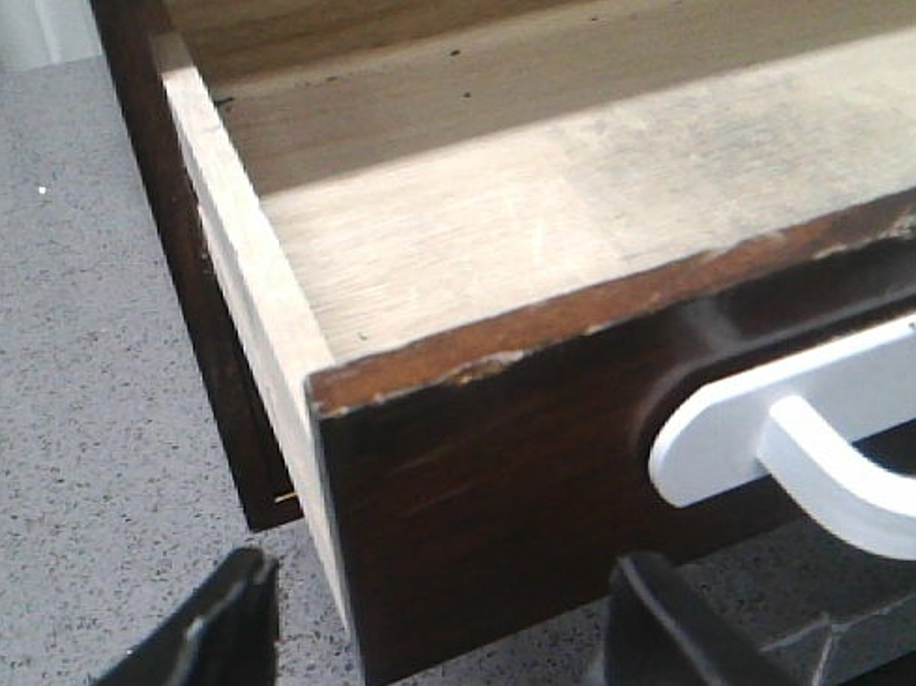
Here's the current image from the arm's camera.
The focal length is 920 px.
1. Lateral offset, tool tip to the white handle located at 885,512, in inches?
Should be 2.7 inches right.
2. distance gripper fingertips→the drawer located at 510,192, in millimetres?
Close to 204 millimetres.
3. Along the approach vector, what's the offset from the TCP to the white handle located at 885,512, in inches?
Still 1.0 inches.
